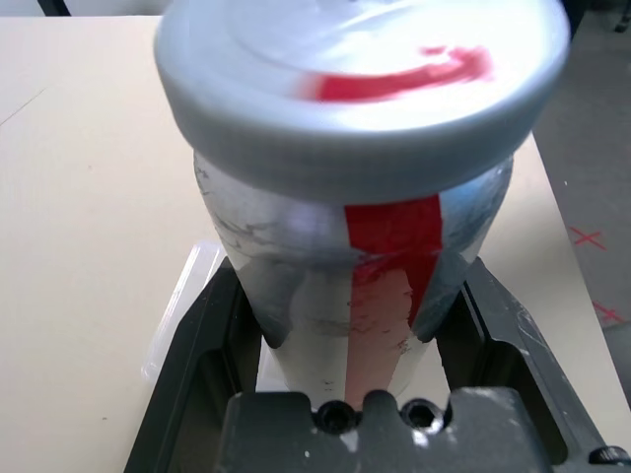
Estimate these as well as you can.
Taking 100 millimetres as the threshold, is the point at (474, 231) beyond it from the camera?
Nope
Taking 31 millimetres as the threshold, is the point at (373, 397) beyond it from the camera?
Yep
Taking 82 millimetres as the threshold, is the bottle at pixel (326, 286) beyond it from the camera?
Nope
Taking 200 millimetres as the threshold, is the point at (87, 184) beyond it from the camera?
Yep
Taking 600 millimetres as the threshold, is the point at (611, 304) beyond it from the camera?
Yep
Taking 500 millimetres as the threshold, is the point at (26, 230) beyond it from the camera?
Nope
